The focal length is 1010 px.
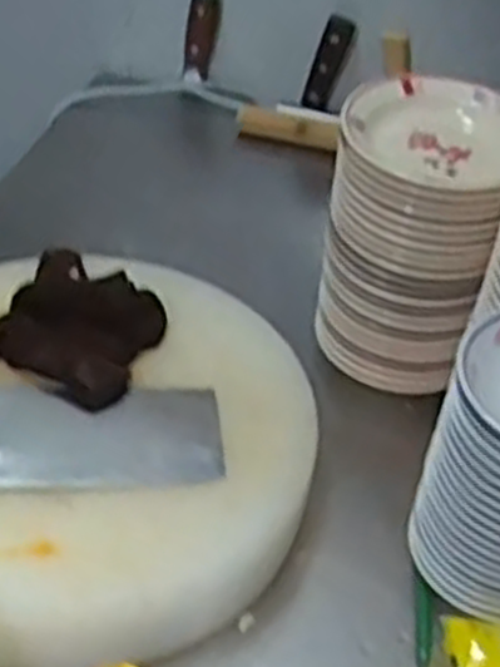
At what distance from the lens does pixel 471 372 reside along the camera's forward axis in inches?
24.20

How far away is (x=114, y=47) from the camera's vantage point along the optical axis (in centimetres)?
122.3

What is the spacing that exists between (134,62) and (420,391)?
1.948 ft

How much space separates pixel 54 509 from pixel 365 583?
24.0cm

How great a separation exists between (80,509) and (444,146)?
1.293 ft

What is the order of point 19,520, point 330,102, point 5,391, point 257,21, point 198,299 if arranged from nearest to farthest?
point 19,520 → point 5,391 → point 198,299 → point 257,21 → point 330,102

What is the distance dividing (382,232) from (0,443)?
12.50 inches

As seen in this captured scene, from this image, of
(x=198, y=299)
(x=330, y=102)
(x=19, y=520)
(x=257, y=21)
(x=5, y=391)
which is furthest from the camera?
(x=330, y=102)

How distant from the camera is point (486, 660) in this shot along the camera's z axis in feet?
2.077

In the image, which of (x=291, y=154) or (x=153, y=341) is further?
(x=291, y=154)

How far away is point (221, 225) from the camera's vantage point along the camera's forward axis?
48.48 inches

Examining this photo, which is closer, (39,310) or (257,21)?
(39,310)

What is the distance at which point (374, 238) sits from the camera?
76.7 centimetres

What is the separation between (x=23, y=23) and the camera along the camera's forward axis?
125.6 centimetres

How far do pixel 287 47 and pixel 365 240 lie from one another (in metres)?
0.491

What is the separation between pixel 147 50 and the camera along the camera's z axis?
47.72 inches

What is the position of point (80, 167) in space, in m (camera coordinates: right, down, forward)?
(-0.202, -0.195, 1.223)

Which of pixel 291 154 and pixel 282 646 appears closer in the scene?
pixel 282 646

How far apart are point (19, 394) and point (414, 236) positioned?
31.4 cm

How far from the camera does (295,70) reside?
123.1 centimetres

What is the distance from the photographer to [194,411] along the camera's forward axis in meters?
0.752

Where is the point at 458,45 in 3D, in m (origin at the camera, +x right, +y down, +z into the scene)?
(0.234, -0.320, 1.186)

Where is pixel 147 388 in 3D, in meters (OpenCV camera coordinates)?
(-0.078, 0.042, 0.764)
